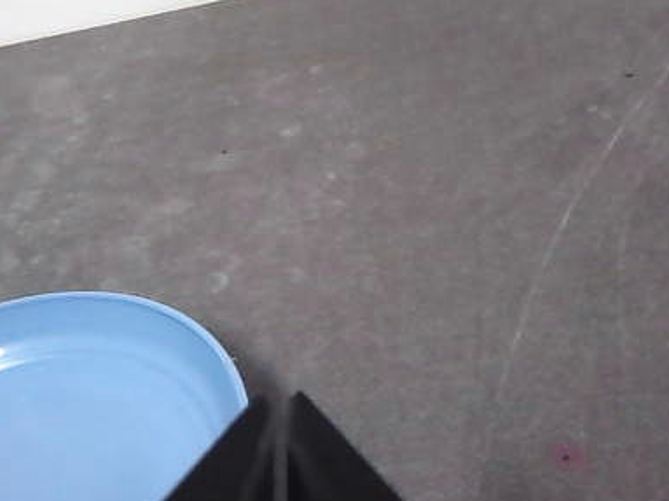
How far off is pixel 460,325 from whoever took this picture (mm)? about 304 millimeters
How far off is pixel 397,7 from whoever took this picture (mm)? about 591 millimeters
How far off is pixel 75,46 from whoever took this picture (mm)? about 664 millimeters
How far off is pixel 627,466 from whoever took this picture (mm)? about 243 millimeters
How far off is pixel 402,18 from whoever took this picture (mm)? about 572 millimeters
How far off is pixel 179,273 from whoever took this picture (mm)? about 366 millimeters
